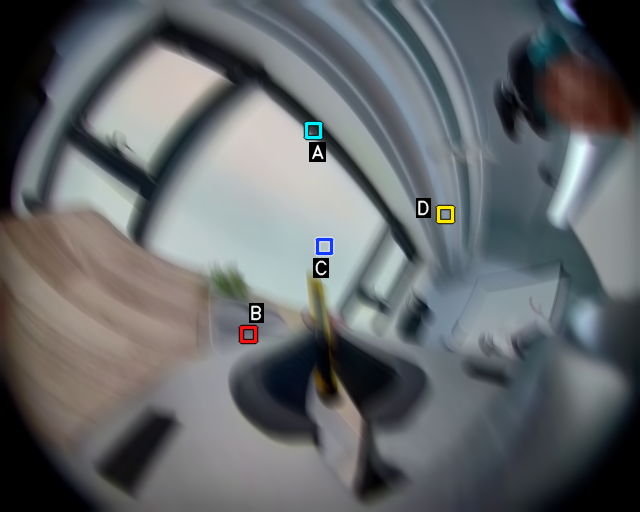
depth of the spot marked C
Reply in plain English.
Roughly 116.4 centimeters from the viewpoint.
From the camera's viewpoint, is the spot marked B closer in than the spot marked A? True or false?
True.
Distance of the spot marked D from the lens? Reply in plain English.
It's about 118.5 centimeters away.
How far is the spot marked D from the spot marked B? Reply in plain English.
About 171.6 centimeters.
